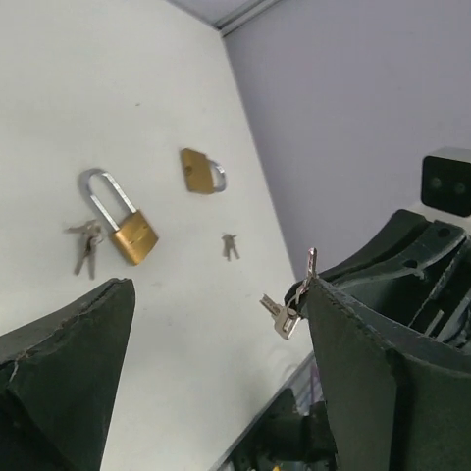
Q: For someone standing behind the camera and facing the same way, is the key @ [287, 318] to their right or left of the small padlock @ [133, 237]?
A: Right.
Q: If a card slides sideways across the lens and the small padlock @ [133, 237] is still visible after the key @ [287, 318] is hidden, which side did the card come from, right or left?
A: Right.
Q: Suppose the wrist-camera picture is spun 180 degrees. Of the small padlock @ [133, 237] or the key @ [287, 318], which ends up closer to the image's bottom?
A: The small padlock.
